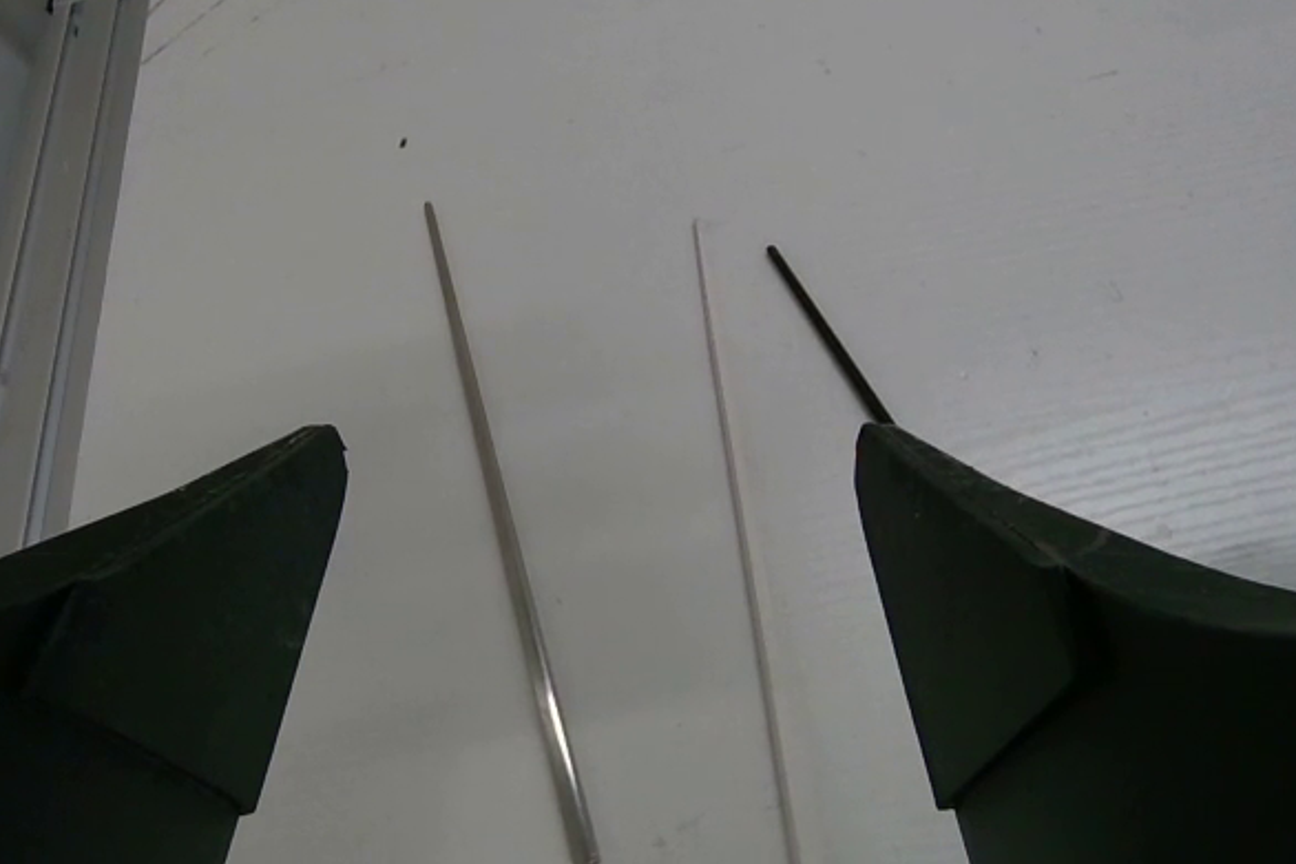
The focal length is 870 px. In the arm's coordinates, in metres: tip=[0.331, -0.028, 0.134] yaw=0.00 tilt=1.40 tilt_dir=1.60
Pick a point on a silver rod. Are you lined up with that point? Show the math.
Silver rod: pixel (578, 823)
Where the gripper would land if it went straight down: (688, 603)
Gap right in the image ≈ -0.033 m
Gap up in the image ≈ -0.057 m
Image right, in the arm's axes = (cos(yaw), sin(yaw)) = (cos(0.00), sin(0.00)) = (1.000, 0.000)
Image up, in the arm's axes = (-sin(yaw), cos(yaw)) = (0.000, 1.000)
Move = gap right * image right + gap up * image up = -0.033 * (1.000, 0.000) + (-0.057) * (0.000, 1.000) = (-0.033, -0.057) m
Target = tip + move = (0.331, -0.028) + (-0.033, -0.057) = (0.298, -0.085) m
Distance to move = sqrt((-0.033)^2 + (-0.057)^2) = 0.066 m
Lined up (within 0.02 m)? 0.066 >= 0.02, so no
